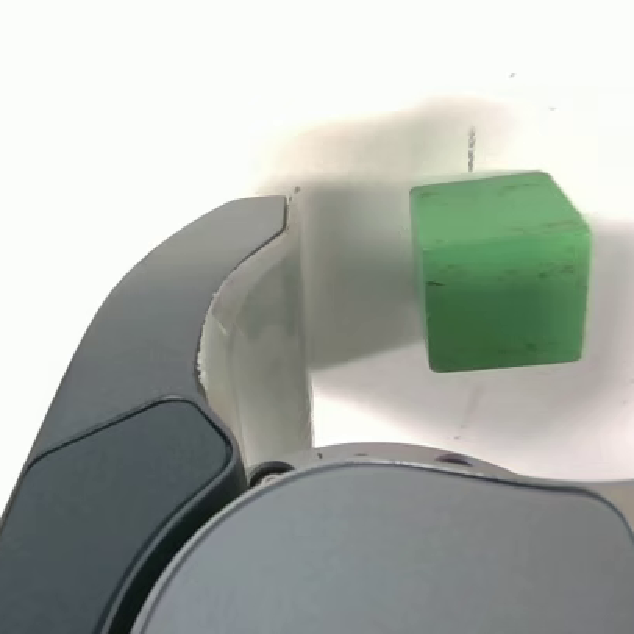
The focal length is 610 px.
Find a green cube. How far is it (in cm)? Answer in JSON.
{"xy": [500, 269], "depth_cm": 14.8}
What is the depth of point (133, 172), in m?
0.189
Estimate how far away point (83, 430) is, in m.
0.072
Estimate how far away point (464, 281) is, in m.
0.150
